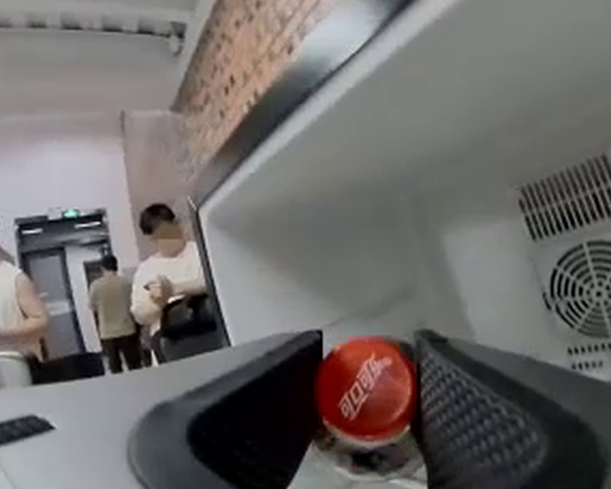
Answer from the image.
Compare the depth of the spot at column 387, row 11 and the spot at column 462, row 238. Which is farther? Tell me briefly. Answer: The spot at column 462, row 238, by depth.
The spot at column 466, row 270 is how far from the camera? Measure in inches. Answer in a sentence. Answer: I'd estimate 11.9 inches.
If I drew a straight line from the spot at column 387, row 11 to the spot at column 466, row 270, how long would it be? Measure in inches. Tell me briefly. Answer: Estimated: 11.2 inches.
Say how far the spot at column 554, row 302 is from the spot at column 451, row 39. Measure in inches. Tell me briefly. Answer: Roughly 10.1 inches in a straight line.
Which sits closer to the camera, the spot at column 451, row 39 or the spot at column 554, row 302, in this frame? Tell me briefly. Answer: the spot at column 451, row 39
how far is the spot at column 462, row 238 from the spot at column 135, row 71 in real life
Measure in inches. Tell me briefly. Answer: Roughly 95.4 inches.
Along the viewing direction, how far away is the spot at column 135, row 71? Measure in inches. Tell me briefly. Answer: About 76.6 inches.
